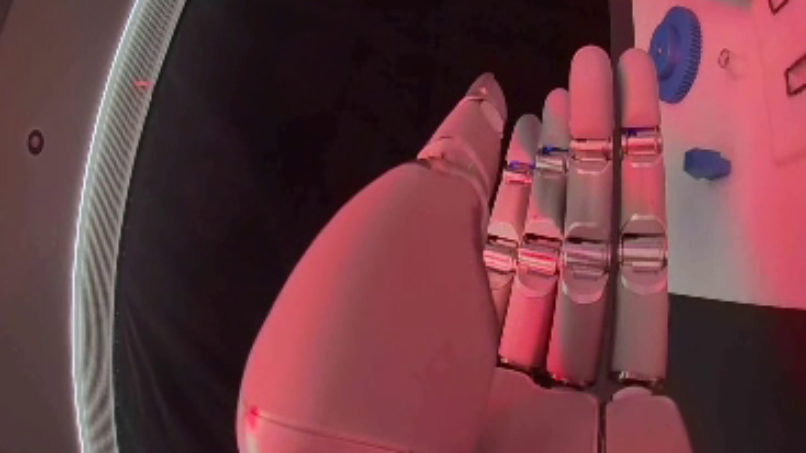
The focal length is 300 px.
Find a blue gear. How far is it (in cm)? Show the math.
Position in the image: (673, 56)
Opposite edges: (675, 7), (675, 102)
Apparent size = 102 - 7 = 95 px
Actual size ~ 6.0 cm
Distance = focal length * actual size / apparent size = 300 * 6.0 / 95 = 18.9 cm
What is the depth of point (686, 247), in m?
0.167
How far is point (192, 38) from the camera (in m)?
0.855
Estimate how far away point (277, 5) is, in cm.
77.0
